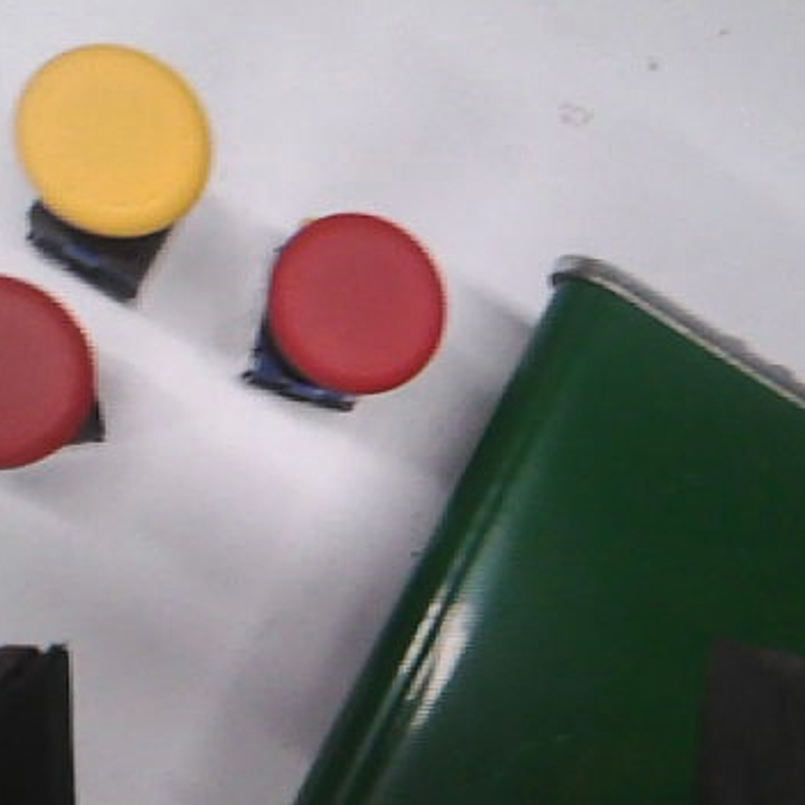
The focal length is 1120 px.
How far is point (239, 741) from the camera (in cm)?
30.0
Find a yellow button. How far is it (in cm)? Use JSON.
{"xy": [108, 122], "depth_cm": 22.5}
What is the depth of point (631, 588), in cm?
25.1
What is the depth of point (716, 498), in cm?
25.6
